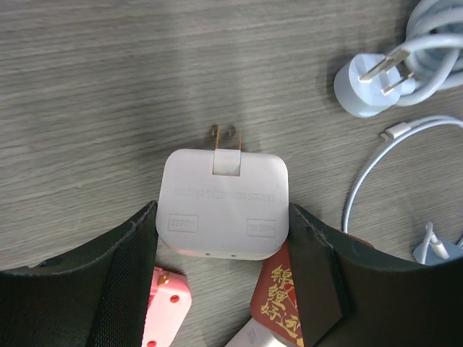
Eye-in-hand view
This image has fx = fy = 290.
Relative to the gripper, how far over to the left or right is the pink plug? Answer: 3.6 cm to the left
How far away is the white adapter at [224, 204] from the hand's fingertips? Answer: 1.5 cm
